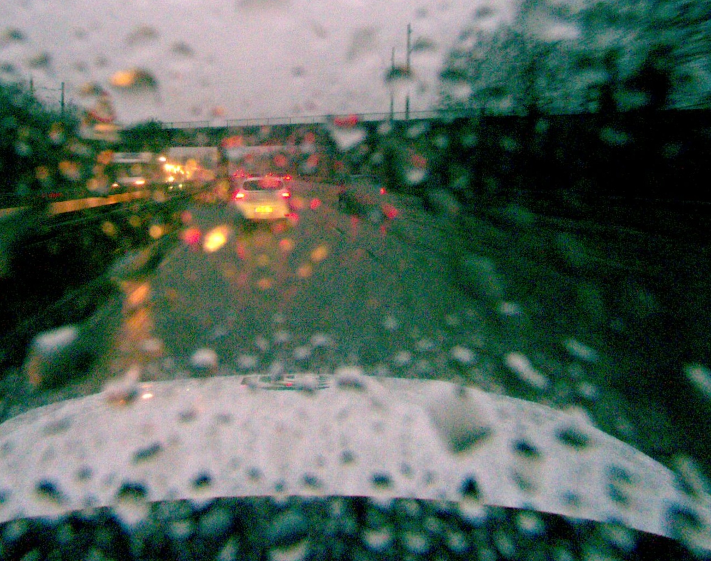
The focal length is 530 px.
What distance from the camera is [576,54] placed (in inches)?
1009

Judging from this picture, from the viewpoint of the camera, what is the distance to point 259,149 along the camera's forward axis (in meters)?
14.1

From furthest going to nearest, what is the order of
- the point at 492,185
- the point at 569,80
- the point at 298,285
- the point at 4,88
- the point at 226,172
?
the point at 492,185, the point at 569,80, the point at 226,172, the point at 4,88, the point at 298,285

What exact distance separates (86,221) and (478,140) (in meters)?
27.3

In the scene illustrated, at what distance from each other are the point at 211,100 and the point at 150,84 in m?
1.44

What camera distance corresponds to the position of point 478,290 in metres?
7.28

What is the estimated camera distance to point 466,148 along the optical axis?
35620 millimetres

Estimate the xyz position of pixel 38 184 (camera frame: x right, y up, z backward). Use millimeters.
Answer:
(-7004, 1995, -10714)

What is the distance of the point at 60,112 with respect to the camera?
35.0 ft

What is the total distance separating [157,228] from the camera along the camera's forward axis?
1199 cm

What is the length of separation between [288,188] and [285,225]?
1013mm

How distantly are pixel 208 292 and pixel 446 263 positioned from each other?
13.5 feet

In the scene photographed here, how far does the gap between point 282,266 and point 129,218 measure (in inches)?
175

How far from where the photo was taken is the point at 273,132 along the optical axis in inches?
2110

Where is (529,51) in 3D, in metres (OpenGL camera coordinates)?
(8.58, 11.16, -26.06)

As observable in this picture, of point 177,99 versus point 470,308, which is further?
point 177,99

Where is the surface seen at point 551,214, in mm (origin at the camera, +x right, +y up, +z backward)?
(6624, 2350, -19279)

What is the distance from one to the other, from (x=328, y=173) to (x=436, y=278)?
1401 cm

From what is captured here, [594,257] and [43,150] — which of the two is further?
[43,150]

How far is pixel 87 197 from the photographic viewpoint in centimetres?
1129

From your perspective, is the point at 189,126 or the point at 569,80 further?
the point at 569,80

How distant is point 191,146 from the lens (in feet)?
39.2

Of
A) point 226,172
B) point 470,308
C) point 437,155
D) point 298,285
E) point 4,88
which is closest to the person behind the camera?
point 470,308
